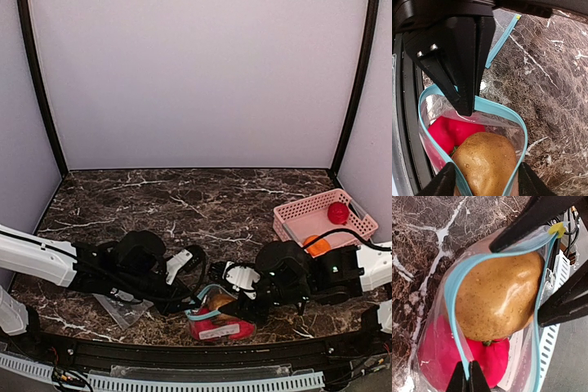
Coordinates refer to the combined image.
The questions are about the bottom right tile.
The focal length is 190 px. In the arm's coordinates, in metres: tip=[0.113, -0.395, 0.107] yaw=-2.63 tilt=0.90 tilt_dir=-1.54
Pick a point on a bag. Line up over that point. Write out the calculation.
Bag: at (428, 355)
Spot straight below the gripper: (443, 361)
Error right in the picture ~ -0.007 m
Error up in the picture ~ 0.003 m
Picture right, in the arm's axes = (cos(yaw), sin(yaw)) = (cos(-2.63), sin(-2.63)) = (-0.872, -0.490)
Picture up, in the arm's axes = (-sin(yaw), cos(yaw)) = (0.490, -0.872)
Move = error right * picture right + error up * picture up = -0.007 * (-0.872, -0.490) + 0.003 * (0.490, -0.872) = (0.008, 0.001) m
New position = tip + move = (0.113, -0.395) + (0.008, 0.001) = (0.121, -0.394) m
Length of the move = sqrt(0.008**2 + 0.001**2) = 0.008 m
Lined up already (within 0.02 m)? 0.008 < 0.02, so yes
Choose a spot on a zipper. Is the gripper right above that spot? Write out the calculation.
Zipper: at (451, 294)
Spot straight below the gripper: (443, 361)
Error right in the picture ~ -0.005 m (measured in the arm's xy plane; from this camera angle, the point appears right of the landing spot)
Error up in the picture ~ 0.042 m
Picture right, in the arm's axes = (cos(yaw), sin(yaw)) = (cos(-2.63), sin(-2.63)) = (-0.872, -0.490)
Picture up, in the arm's axes = (-sin(yaw), cos(yaw)) = (0.490, -0.872)
Move = error right * picture right + error up * picture up = -0.005 * (-0.872, -0.490) + 0.042 * (0.490, -0.872) = (0.025, -0.034) m
New position = tip + move = (0.113, -0.395) + (0.025, -0.034) = (0.138, -0.429) m
Length of the move = sqrt(0.025**2 + (-0.034)**2) = 0.042 m
Lined up (within 0.02 m)? 0.042 >= 0.02, so no
